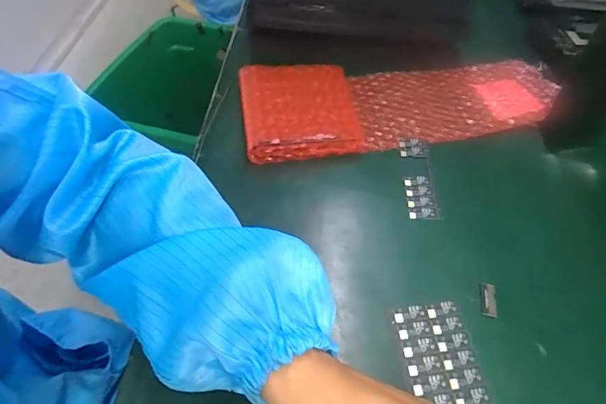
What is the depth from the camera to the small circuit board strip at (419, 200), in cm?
37.1
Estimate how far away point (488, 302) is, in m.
0.308
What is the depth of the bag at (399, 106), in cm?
44.2
